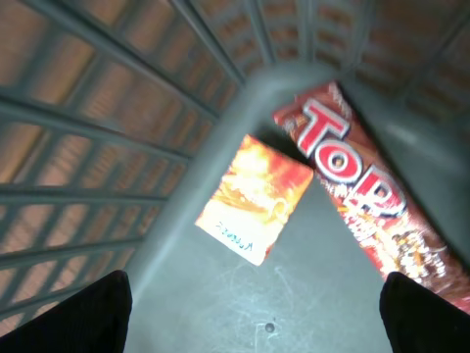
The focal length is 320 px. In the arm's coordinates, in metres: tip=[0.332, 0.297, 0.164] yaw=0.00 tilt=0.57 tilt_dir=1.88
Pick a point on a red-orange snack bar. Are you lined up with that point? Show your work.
Red-orange snack bar: pixel (403, 246)
Spot straight below the gripper: (287, 239)
Offset right in the picture ~ 0.076 m
Offset up in the picture ~ -0.001 m
Picture right, in the arm's axes = (cos(yaw), sin(yaw)) = (cos(0.00), sin(0.00)) = (1.000, 0.000)
Picture up, in the arm's axes = (-sin(yaw), cos(yaw)) = (0.000, 1.000)
Move = offset right * picture right + offset up * picture up = 0.076 * (1.000, 0.000) + (-0.001) * (0.000, 1.000) = (0.076, -0.001) m
Goal = tip + move = (0.332, 0.297) + (0.076, -0.001) = (0.408, 0.296) m
Length of the move = sqrt(0.076**2 + (-0.001)**2) = 0.076 m
Lined up (within 0.02 m)? 0.076 >= 0.02, so no
